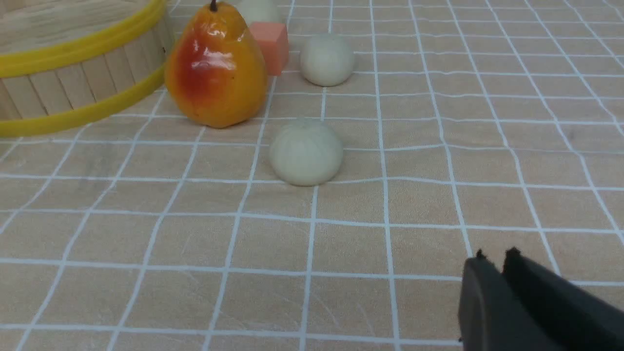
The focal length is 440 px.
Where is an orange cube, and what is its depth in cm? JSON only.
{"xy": [269, 33], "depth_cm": 41.7}
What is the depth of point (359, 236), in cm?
27.8
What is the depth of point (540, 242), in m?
0.274
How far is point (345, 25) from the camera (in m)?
0.509
